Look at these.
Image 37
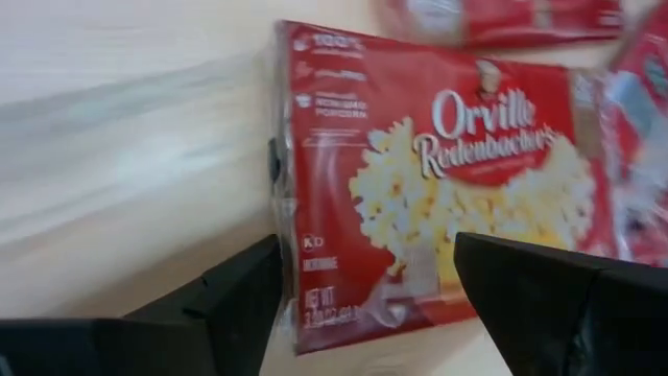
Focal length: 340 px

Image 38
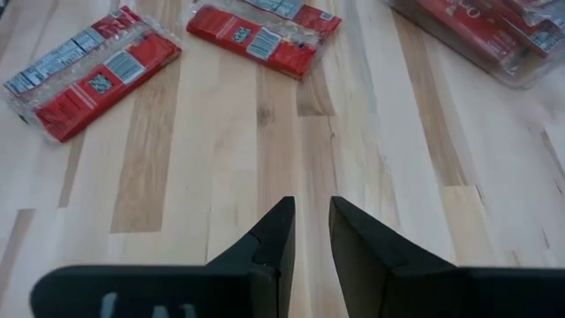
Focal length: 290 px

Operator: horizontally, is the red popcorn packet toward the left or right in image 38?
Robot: left
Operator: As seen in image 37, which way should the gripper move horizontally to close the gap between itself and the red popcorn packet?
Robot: right
